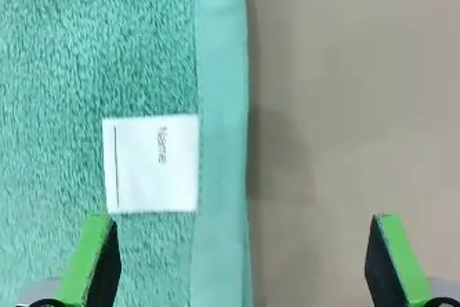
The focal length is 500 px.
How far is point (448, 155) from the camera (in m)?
0.168
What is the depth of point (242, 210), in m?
0.166
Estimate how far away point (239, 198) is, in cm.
16.6
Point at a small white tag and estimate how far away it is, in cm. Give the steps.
Position in the image: (151, 152)
Edges: (150, 117), (152, 211)
Apparent span = sqrt((152 - 150)^2 + (211 - 117)^2) = 94 px
Real span ≈ 3.3 cm
Distance = focal length * real span / apparent span = 500 * 3.3 / 94 = 17.6 cm
